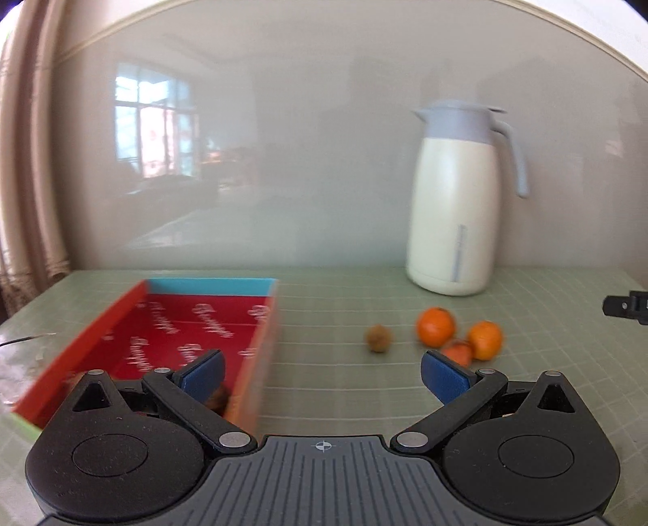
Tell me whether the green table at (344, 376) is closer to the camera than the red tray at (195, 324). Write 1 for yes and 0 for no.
1

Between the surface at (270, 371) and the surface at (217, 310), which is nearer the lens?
The surface at (270, 371).

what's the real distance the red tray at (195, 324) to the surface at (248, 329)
0.070 meters.

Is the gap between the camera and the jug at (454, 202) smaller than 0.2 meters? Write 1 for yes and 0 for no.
0

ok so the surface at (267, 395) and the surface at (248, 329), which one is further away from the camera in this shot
The surface at (248, 329).

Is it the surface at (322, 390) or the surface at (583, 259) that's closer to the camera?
The surface at (322, 390).

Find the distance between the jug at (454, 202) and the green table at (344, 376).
0.254 meters.

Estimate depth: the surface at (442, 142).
0.341 meters.

